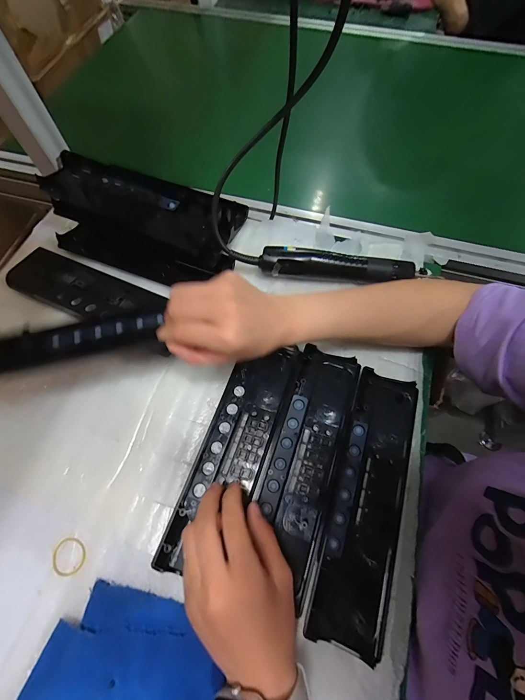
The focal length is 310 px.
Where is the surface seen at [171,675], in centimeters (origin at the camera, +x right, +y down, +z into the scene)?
(-7.3, 26.3, 24.6)

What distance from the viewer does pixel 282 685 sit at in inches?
8.14

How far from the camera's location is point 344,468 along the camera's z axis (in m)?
0.310

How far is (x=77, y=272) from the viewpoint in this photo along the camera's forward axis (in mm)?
397

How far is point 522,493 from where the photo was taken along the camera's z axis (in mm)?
220

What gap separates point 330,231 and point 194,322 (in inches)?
12.00

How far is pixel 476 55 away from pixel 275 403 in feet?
2.996

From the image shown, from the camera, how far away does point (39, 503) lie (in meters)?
0.303

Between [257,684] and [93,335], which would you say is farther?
[93,335]

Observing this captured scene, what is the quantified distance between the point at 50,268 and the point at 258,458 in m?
0.358

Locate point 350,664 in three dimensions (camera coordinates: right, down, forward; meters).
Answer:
(0.073, 0.259, 0.251)

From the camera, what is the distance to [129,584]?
275 mm

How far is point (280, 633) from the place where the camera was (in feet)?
0.695

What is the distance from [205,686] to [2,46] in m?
0.651

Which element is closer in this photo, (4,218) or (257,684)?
(257,684)

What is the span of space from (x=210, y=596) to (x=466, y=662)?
184 mm

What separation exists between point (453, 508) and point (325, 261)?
295 mm

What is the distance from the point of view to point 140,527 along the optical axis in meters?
0.296

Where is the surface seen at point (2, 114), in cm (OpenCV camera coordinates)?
(-32.3, -29.3, 37.9)

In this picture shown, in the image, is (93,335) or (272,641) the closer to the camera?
(272,641)

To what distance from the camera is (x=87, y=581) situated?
278mm

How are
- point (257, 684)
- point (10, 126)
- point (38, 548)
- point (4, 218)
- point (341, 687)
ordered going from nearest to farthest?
point (257, 684), point (341, 687), point (38, 548), point (10, 126), point (4, 218)

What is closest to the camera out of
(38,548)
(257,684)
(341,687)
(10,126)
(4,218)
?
(257,684)
